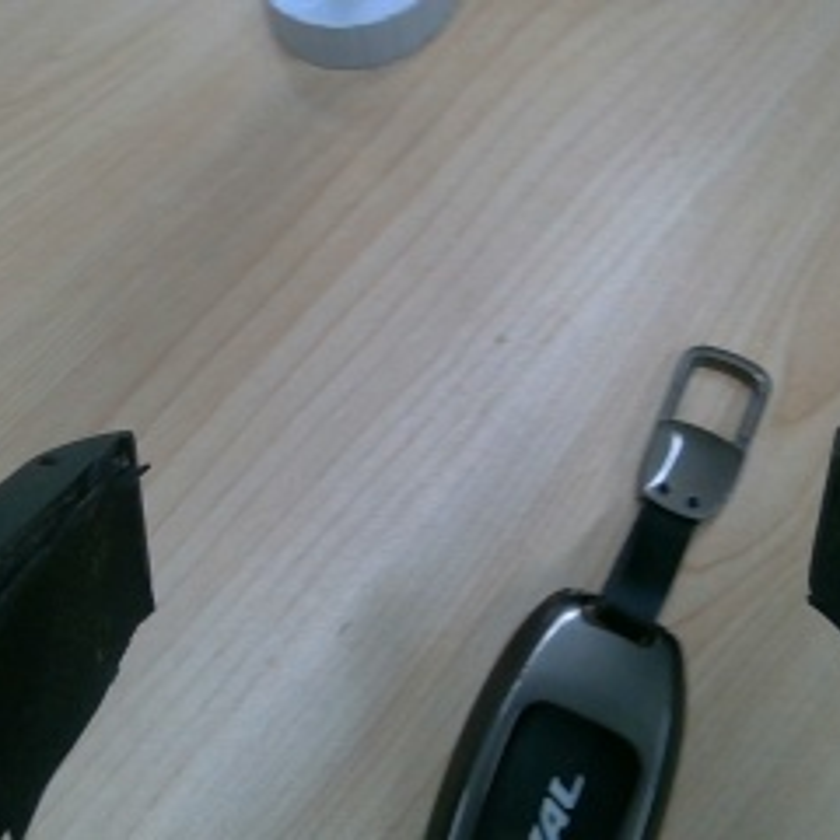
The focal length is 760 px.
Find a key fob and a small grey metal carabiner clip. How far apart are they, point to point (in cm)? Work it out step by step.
Key fob: at (568, 743), depth ≈ 14.6 cm
Small grey metal carabiner clip: at (691, 460), depth ≈ 16.9 cm
Offset across the image ≈ 6.3 cm
Depth offset = 16.9 - 14.6 = 2.3 cm
Distance = √(offset across the image² + depth offset²) = √(6.3² + 2.3²) = 6.7 cm
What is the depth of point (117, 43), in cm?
23.4
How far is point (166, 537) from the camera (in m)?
0.187
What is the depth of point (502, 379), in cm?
18.9
